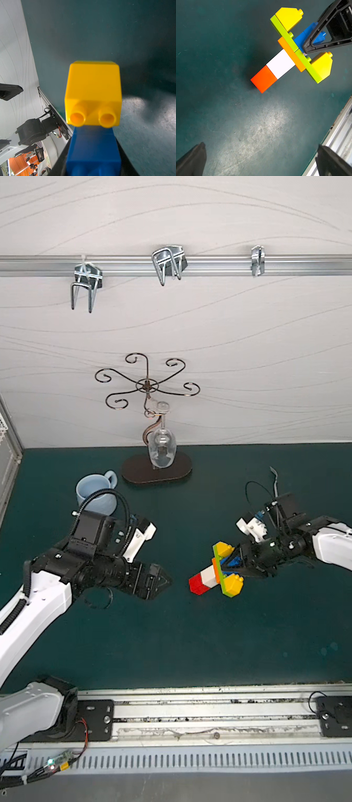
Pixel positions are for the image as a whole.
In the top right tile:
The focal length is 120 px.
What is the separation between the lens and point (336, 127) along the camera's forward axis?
33.7 centimetres

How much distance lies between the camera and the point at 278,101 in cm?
26.2

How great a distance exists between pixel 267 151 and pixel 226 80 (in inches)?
5.92

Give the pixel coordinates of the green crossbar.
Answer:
[284,31]

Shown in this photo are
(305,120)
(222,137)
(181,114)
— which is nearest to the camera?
(181,114)

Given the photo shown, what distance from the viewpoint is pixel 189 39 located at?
198 mm

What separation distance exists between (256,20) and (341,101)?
32.1cm

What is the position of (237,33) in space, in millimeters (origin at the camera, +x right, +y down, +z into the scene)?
(-53, -104, 239)

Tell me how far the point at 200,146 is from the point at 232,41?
192 millimetres

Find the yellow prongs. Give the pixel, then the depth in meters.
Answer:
(289, 18), 0.177 meters

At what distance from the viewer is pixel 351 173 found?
0.222 feet

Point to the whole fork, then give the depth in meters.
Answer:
(281, 63), 0.200 meters

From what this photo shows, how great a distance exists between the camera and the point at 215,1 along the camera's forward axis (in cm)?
22.8

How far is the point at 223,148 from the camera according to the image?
0.20 meters

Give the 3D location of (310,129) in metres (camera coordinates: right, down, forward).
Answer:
(0.111, 0.093, 0.292)

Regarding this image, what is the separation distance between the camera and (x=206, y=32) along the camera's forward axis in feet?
0.70

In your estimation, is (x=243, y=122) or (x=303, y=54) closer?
(x=303, y=54)

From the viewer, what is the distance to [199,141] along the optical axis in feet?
0.62

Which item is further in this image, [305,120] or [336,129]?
[336,129]

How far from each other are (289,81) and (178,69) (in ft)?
0.72
